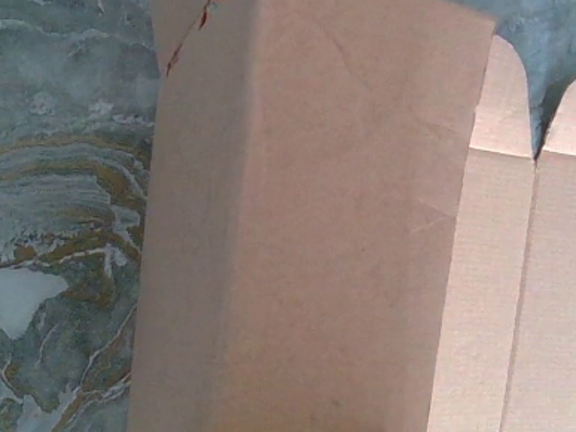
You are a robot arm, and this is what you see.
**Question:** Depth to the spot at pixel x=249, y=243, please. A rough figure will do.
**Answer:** 78 mm

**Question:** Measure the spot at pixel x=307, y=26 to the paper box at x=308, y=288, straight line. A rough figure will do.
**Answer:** 35 mm

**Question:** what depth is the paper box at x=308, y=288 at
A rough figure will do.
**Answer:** 82 mm

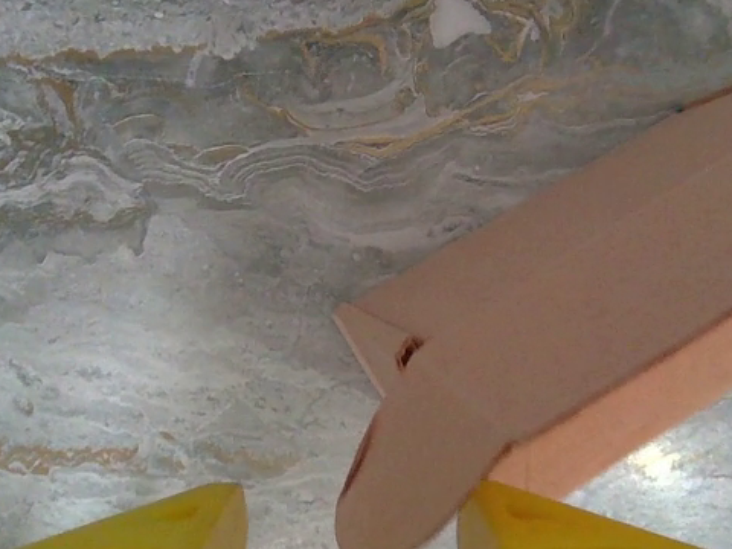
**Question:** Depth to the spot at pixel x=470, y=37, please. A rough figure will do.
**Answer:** 213 mm

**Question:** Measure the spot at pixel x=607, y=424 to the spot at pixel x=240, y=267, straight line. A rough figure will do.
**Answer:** 129 mm

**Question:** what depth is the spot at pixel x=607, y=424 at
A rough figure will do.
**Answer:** 112 mm

